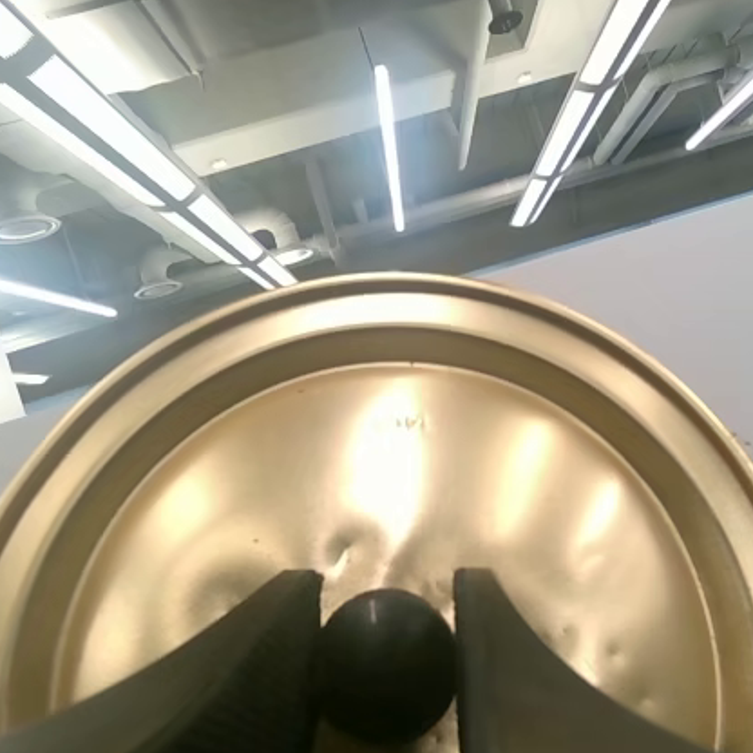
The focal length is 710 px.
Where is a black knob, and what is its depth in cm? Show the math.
Pixel: (388, 670)
Endpoints: (385, 589), (385, 744)
Span in the image = 744 − 589 = 155 px
Real span ≈ 2.5 cm
Distance = focal length × real span ÷ span in the image = 710 × 2.5 ÷ 155 = 11.5 cm
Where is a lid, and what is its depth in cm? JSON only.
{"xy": [598, 534], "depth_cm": 14.3}
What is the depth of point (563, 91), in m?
4.45
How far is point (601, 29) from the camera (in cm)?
254.4
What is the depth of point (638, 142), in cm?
498.2
